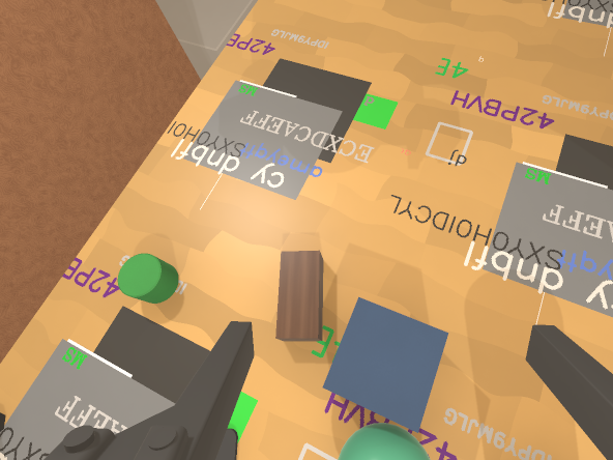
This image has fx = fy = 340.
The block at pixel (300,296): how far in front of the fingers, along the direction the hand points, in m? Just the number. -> 0.127
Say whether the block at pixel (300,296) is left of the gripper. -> Yep
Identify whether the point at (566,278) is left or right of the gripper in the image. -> right
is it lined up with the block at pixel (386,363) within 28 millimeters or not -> Nope
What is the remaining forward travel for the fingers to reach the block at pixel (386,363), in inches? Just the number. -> 2.8
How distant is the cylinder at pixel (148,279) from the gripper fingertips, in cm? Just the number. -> 21.4
